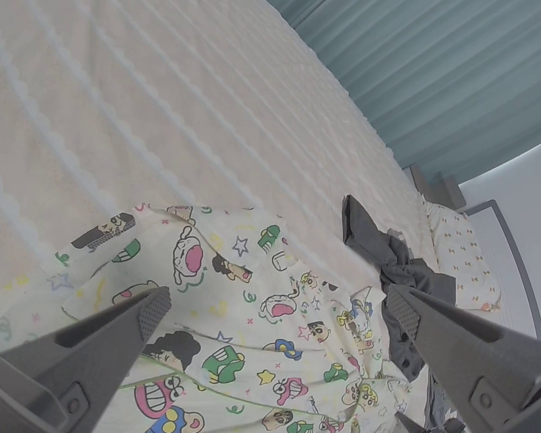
Input: From the spot at pixel (440, 110), how far is the spot at pixel (479, 206)?
A: 73 cm
B: 105 cm
Output: A
Input: What is the distance between the camera and the spot at pixel (440, 110)?
A: 114 cm
B: 70 cm
Output: A
Input: Camera-wise, the spot at pixel (479, 206) or the spot at pixel (456, 253), which is closer?
A: the spot at pixel (456, 253)
B: the spot at pixel (479, 206)
Output: A
Input: Please give distance of the spot at pixel (456, 253) from the spot at pixel (488, 195).
A: 137 cm
B: 33 cm
C: 68 cm
Output: C
Input: Along the viewing direction, how far away is the spot at pixel (237, 161)?
A: 35 cm
B: 49 cm
C: 25 cm
Output: A
Input: Along the viewing direction, how far away is the spot at pixel (379, 139)?
A: 111 cm
B: 55 cm
Output: A
Input: the depth at the spot at pixel (488, 195)?
A: 124 cm
B: 64 cm
Output: A
Input: Can you tell how far the spot at pixel (468, 172) is from the camera?
A: 286 cm
B: 144 cm
C: 73 cm
Output: B
